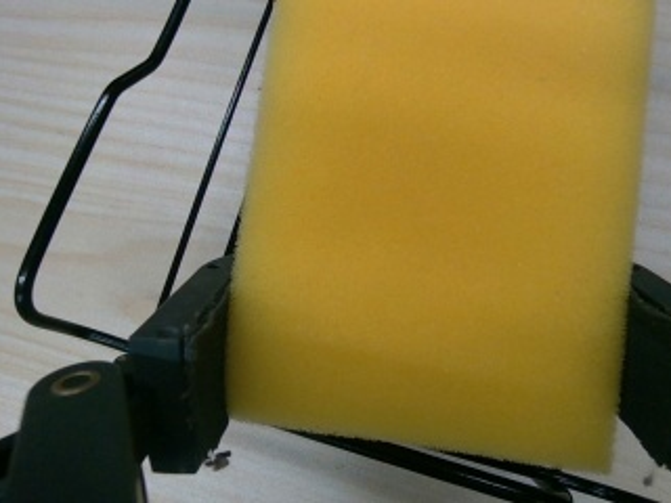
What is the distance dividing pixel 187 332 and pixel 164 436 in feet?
0.056

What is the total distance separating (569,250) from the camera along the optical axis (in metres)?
0.072

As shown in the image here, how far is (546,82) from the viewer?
2.89 inches

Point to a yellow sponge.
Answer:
(445, 210)

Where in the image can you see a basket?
[74, 179]

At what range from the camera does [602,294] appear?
0.072 meters

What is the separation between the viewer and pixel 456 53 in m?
0.075

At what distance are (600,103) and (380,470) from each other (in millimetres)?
117

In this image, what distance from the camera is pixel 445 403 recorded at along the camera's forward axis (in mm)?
74

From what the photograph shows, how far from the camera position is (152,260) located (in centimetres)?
16.5

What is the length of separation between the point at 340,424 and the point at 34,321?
79 mm

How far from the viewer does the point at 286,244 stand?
0.078 meters

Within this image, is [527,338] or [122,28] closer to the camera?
[527,338]

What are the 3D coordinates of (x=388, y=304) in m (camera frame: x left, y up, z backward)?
(-0.009, -0.009, -0.075)

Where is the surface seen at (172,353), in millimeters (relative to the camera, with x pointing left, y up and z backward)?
(23, -15, -67)

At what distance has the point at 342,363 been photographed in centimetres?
7.6

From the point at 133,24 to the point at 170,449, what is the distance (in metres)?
0.180

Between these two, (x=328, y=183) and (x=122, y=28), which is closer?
(x=328, y=183)
